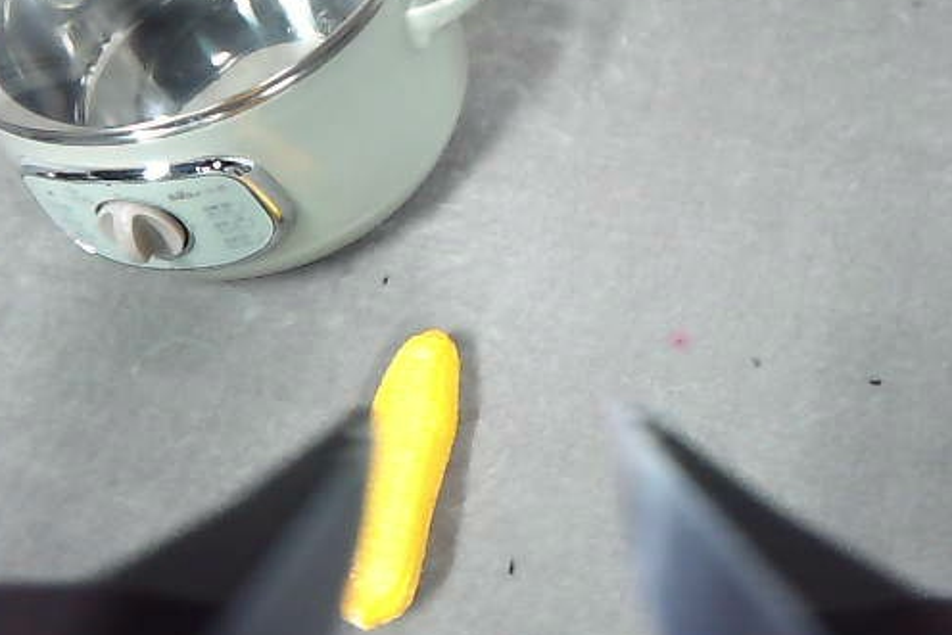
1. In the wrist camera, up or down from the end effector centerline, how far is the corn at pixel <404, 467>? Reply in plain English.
0.147 m down.
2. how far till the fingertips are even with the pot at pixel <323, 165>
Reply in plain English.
That'd be 0.273 m.
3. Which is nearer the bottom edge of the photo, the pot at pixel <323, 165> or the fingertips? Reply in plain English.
The fingertips are nearer the bottom of the photo than the pot at pixel <323, 165>.
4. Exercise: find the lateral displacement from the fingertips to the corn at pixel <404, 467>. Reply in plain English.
It's 0.046 m to the left.
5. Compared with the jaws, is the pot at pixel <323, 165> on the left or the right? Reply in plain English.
Left!
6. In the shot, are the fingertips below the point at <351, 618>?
No.
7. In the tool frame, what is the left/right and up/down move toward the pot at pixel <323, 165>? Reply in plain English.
The gripper should go 0.086 m to the left and 0.031 m down.
